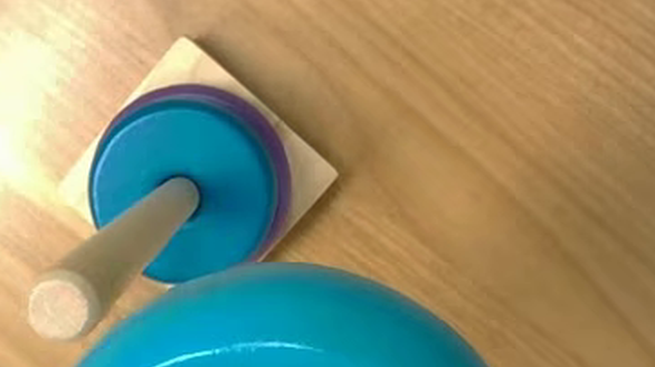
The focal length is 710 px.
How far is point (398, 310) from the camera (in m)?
0.083
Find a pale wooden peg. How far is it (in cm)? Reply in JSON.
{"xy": [73, 295], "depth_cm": 12.2}
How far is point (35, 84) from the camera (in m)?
0.298
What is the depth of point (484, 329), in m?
0.316
